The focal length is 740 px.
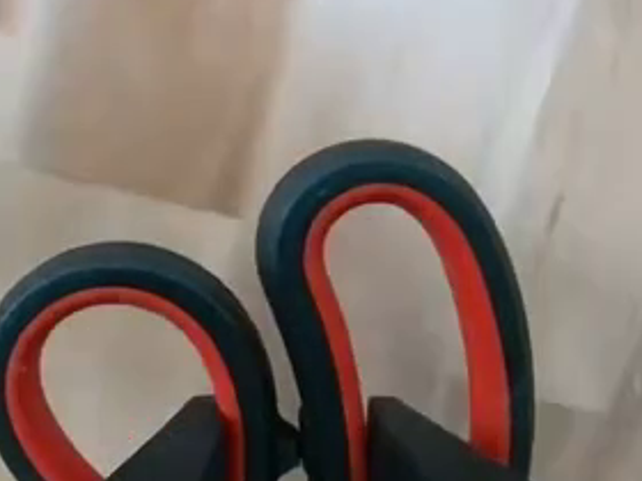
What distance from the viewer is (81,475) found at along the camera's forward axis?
0.10 m

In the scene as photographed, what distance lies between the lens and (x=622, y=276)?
134 mm

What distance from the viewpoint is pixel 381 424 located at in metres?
0.10

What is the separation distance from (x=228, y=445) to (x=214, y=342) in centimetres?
1.3

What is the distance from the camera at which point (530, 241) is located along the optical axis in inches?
5.18

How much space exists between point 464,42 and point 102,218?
0.07 meters

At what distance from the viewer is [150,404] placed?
128mm

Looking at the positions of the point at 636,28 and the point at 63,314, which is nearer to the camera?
the point at 63,314

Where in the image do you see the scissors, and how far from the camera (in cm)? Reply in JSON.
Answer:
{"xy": [377, 280], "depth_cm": 12.8}

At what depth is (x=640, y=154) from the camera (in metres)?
0.13

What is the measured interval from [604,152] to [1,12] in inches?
3.95

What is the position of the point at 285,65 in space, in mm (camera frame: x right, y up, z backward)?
(-6, 28, -122)

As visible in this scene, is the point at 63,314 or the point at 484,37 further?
the point at 484,37

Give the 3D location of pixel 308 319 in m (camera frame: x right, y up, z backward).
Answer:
(-0.002, -0.011, -0.099)

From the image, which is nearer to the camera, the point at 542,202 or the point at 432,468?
the point at 432,468

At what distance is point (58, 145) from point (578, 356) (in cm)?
9.7

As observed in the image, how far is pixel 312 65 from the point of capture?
122 mm

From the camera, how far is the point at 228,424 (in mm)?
96
